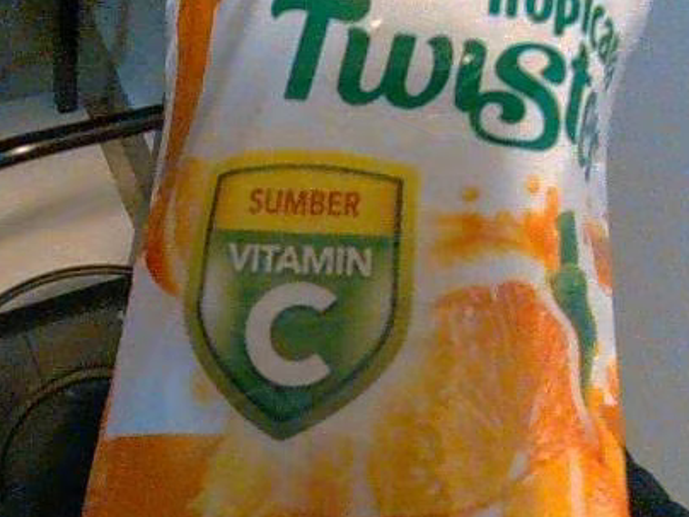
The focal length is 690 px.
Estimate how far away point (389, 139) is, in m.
0.062
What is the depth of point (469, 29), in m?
0.064
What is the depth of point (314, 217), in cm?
6.1
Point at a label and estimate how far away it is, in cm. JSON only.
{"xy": [292, 314], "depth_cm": 6.0}
